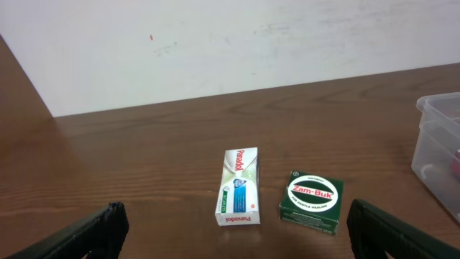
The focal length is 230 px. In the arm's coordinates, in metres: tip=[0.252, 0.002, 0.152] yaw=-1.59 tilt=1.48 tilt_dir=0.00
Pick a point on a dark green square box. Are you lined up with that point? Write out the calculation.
Dark green square box: at (310, 203)
Spot straight below the gripper: below the image
Gap right in the image ≈ 0.072 m
Gap up in the image ≈ 0.115 m
Image right, in the arm's axes = (cos(yaw), sin(yaw)) = (cos(-1.59), sin(-1.59)) = (-0.019, -1.000)
Image up, in the arm's axes = (-sin(yaw), cos(yaw)) = (1.000, -0.019)
Move = gap right · image right + gap up · image up = 0.072 · (-0.019, -1.000) + 0.115 · (1.000, -0.019) = (0.114, -0.074) m
Goal = tip + move = (0.252, 0.002) + (0.114, -0.074) = (0.366, -0.072) m
Distance to move = √(0.114² + (-0.074)²) = 0.136 m
Lined up (within 0.02 m)? 0.136 ≥ 0.02, so no
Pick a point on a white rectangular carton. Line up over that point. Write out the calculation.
White rectangular carton: at (237, 208)
Spot straight below the gripper: below the image
Gap right in the image ≈ -0.010 m
Gap up in the image ≈ 0.119 m
Image right, in the arm's axes = (cos(yaw), sin(yaw)) = (cos(-1.59), sin(-1.59)) = (-0.019, -1.000)
Image up, in the arm's axes = (-sin(yaw), cos(yaw)) = (1.000, -0.019)
Move = gap right · image right + gap up · image up = -0.010 · (-0.019, -1.000) + 0.119 · (1.000, -0.019) = (0.119, 0.008) m
Goal = tip + move = (0.252, 0.002) + (0.119, 0.008) = (0.371, 0.010) m
Distance to move = √(0.119² + 0.008²) = 0.119 m
Lined up before the move (within 0.02 m)? 0.119 ≥ 0.02, so no
